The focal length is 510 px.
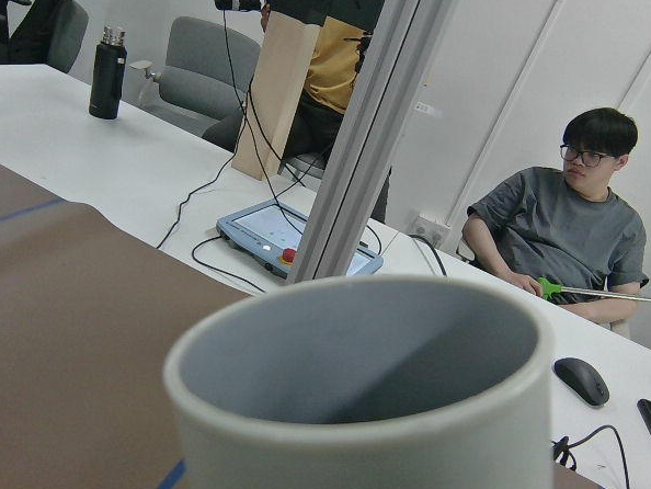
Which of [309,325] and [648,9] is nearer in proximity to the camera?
[309,325]

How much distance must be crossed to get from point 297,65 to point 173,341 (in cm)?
82.9

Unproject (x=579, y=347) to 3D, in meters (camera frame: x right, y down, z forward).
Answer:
(0.543, 0.219, 1.081)

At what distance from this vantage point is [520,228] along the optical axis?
164.3cm

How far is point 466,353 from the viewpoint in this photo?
0.14 meters

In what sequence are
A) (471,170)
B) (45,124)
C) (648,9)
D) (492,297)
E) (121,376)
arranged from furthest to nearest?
(471,170)
(648,9)
(45,124)
(121,376)
(492,297)

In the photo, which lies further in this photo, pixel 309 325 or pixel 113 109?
pixel 113 109

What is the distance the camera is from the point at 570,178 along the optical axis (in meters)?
1.60

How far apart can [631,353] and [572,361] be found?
0.29 meters

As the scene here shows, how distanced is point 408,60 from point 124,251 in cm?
44.3

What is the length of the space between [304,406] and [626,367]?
114.2 centimetres

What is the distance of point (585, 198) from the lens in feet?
5.35

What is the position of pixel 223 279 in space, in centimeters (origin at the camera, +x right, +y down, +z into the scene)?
(-17.8, 6.0, 88.5)

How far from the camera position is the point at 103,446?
0.43 m

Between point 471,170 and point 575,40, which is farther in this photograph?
point 471,170

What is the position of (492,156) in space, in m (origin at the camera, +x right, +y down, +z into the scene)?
(0.773, -0.409, 2.331)

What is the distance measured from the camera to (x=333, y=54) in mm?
1613

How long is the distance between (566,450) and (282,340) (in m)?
0.66

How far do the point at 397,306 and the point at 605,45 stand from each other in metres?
2.35

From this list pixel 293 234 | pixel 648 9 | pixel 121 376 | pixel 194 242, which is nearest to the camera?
pixel 121 376

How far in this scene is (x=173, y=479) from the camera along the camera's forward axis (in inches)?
16.94

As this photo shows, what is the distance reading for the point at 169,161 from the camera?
122.3 centimetres

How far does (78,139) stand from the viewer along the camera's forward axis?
1171mm
